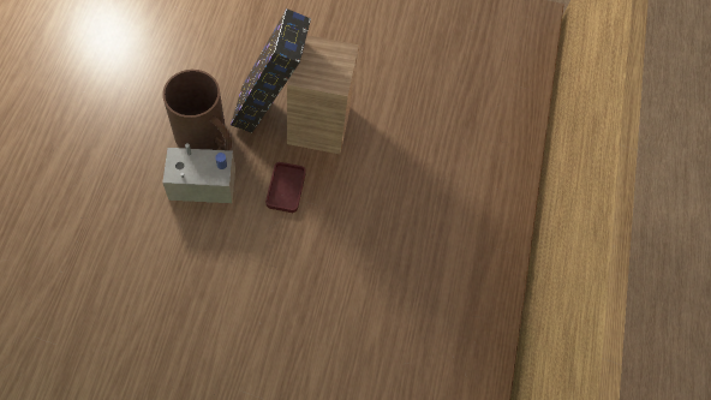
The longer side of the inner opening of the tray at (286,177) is 7 cm.
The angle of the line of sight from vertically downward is 25 deg.
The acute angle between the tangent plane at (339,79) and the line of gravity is 90 deg.
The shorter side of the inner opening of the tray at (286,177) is 4 cm.
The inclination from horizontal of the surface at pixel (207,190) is 89 deg.
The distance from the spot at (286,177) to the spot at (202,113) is 17 cm.
